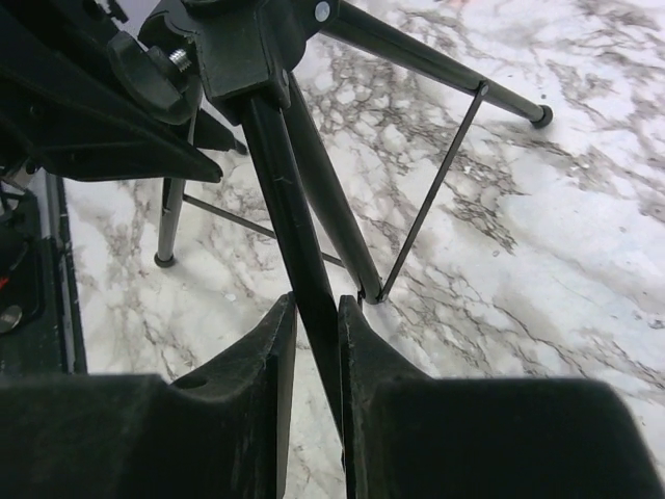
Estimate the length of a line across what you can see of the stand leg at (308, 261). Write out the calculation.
Physical size ~ 1.2 cm
Edges: (287, 268), (321, 258)
Apparent size = sqrt((321 - 287)**2 + (268 - 258)**2) = 35 px
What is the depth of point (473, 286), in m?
0.32
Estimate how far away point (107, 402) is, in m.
0.03
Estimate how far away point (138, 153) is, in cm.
19.2
